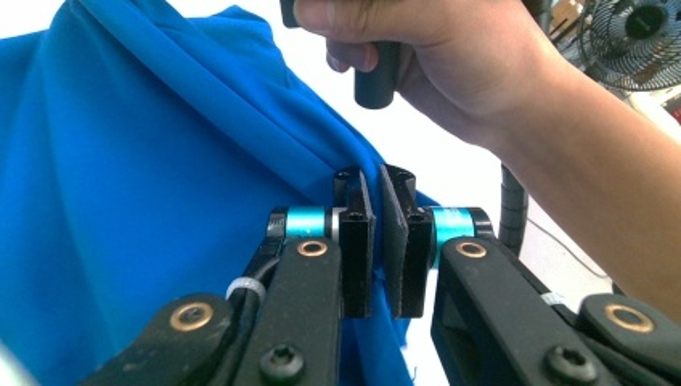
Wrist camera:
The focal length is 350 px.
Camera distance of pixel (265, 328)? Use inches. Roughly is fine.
About 2 in
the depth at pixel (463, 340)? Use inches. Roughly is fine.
About 3 in
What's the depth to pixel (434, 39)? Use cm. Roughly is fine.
About 14 cm
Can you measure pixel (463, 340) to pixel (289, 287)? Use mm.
About 38 mm
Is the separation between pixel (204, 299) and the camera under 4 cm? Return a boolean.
False
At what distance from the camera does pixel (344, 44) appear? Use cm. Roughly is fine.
About 17 cm
